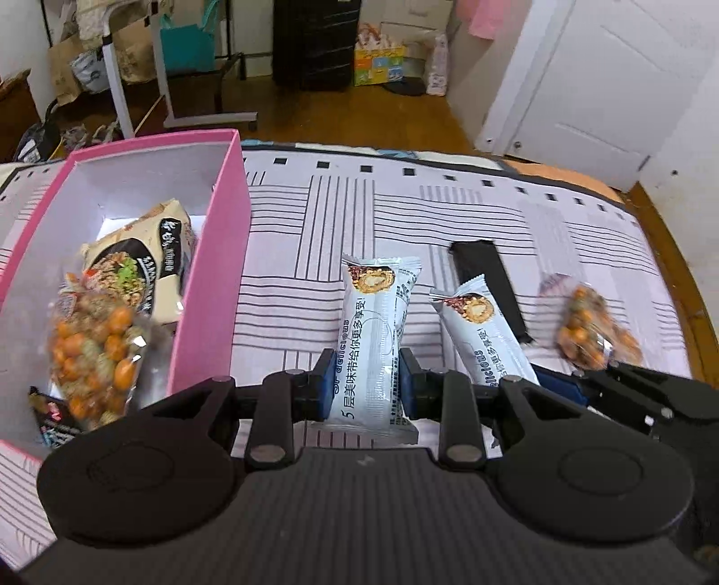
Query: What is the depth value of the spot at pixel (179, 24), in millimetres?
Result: It's 1054 millimetres away.
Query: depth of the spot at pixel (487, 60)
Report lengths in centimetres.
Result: About 105.2 centimetres.
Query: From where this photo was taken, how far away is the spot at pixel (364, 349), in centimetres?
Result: Close to 14.0 centimetres.
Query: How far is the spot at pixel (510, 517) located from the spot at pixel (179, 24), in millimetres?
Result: The distance is about 1829 millimetres.
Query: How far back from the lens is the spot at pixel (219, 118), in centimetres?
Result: It's 106.5 centimetres away.
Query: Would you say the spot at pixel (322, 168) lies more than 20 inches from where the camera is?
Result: No
